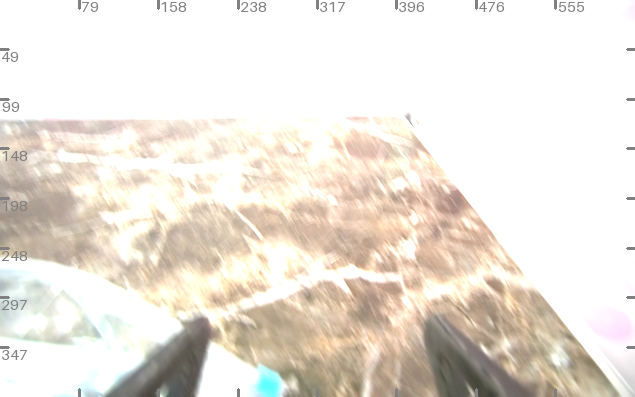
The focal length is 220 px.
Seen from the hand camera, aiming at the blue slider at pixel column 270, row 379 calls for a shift down.
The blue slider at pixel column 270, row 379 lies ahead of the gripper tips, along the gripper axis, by 1.5 centimeters.
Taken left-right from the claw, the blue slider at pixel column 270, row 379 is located 2.7 centimeters left.
